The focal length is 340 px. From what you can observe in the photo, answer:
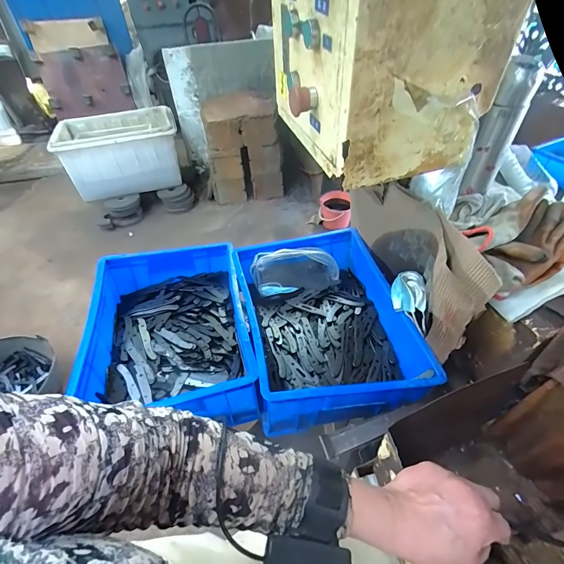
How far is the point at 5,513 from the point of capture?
0.562ft

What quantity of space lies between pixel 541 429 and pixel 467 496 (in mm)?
225

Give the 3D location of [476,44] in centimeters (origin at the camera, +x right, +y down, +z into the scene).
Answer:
(21.3, -26.0, 36.7)

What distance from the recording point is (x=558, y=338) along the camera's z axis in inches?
17.46

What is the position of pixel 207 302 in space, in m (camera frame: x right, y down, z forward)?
(-0.174, 0.048, 0.786)

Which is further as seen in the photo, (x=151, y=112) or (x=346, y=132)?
(x=151, y=112)

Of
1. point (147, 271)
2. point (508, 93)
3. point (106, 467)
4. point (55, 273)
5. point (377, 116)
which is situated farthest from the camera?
point (55, 273)

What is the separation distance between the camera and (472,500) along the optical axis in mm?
307

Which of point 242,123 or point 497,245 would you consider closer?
point 497,245

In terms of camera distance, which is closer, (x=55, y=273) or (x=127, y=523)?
(x=127, y=523)

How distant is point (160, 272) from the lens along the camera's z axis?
0.823 m

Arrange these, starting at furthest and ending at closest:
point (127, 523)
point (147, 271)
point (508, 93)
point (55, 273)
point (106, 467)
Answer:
point (55, 273), point (147, 271), point (508, 93), point (127, 523), point (106, 467)

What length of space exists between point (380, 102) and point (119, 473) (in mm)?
429

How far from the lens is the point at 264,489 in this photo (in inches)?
11.23

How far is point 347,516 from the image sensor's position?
0.292 metres

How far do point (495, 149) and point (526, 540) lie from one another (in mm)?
545

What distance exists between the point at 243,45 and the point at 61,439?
7.585 ft

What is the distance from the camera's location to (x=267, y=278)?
2.789 ft

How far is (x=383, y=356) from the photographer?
66.9 cm

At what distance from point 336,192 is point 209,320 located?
153.1 cm

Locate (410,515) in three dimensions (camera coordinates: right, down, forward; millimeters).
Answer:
(118, 215, 308)

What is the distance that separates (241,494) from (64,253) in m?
2.085

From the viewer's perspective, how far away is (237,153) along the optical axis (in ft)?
6.993
